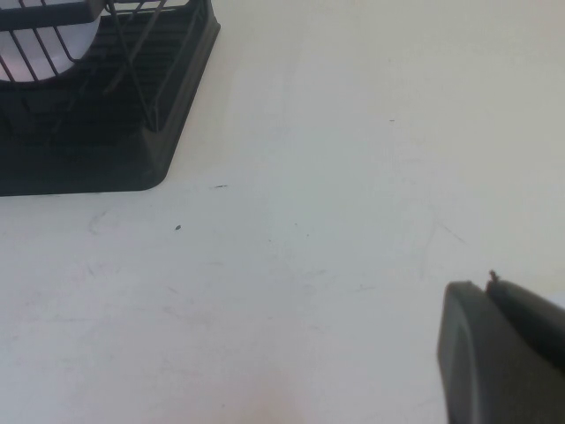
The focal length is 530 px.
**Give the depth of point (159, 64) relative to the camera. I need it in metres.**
~0.454 m

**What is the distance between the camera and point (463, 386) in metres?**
~0.100 m

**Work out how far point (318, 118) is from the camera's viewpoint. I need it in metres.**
~0.435 m

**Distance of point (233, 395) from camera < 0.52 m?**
Yes

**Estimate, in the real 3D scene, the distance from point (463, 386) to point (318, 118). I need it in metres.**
~0.354 m

